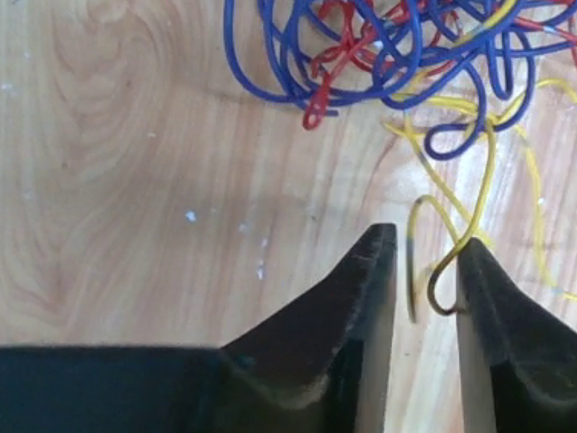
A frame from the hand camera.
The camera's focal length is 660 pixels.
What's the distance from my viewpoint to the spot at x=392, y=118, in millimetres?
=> 183
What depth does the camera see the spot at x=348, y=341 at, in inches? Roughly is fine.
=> 3
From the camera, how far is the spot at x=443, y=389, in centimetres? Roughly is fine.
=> 22
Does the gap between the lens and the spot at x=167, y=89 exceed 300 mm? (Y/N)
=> N
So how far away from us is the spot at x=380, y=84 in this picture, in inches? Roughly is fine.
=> 7
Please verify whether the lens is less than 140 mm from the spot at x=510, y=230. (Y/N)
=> N
